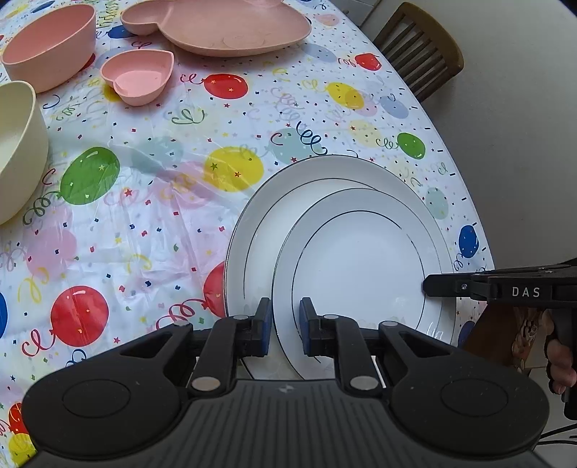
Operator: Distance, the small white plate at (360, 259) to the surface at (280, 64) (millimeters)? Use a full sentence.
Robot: As the crow flies, the small white plate at (360, 259) to the surface at (280, 64) is 234mm.
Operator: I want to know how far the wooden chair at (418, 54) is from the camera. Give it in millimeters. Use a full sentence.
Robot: Seen from the camera, the wooden chair at (418, 54) lies at a depth of 769mm.
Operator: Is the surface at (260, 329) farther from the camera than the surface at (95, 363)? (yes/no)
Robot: yes
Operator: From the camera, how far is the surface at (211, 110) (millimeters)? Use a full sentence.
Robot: From where the picture was taken, the surface at (211, 110) is about 212mm away.
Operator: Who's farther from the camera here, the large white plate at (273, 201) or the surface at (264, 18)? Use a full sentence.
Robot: For the large white plate at (273, 201) versus the surface at (264, 18), the deeper object is the surface at (264, 18).
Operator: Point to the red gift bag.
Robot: The camera can't see the red gift bag from here.
